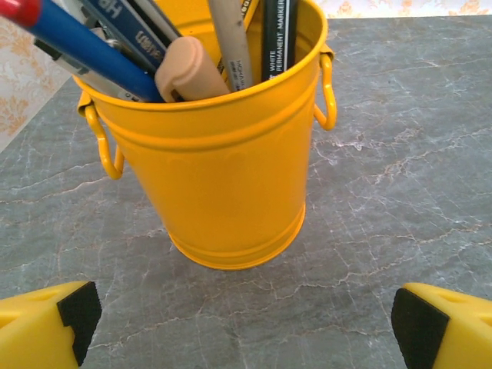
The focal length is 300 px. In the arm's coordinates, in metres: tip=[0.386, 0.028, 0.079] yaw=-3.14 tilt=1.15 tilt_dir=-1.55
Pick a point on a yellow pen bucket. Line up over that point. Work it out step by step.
Yellow pen bucket: at (222, 169)
Going straight down, the gripper lands at: (256, 348)
Offset right in the picture ≈ -0.008 m
Offset up in the picture ≈ 0.040 m
Picture right, in the arm's axes = (cos(yaw), sin(yaw)) = (cos(-3.14), sin(-3.14)) = (-1.000, -0.002)
Picture up, in the arm's axes = (-sin(yaw), cos(yaw)) = (0.002, -1.000)
Move = offset right × picture right + offset up × picture up = -0.008 × (-1.000, -0.002) + 0.040 × (0.002, -1.000) = (0.008, -0.040) m
Target = tip + move = (0.386, 0.028) + (0.008, -0.040) = (0.394, -0.012) m
Length of the move = √(0.008² + (-0.040)²) = 0.041 m
Already lined up (within 0.02 m)? 0.041 ≥ 0.02, so no
